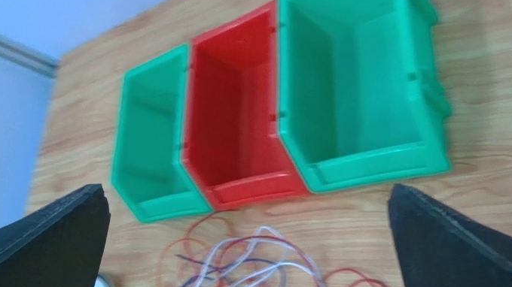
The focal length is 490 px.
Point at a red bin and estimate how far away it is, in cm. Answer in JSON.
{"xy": [237, 161], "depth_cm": 52.7}
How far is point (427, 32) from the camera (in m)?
0.410
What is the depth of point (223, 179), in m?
0.503
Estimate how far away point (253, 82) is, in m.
0.553
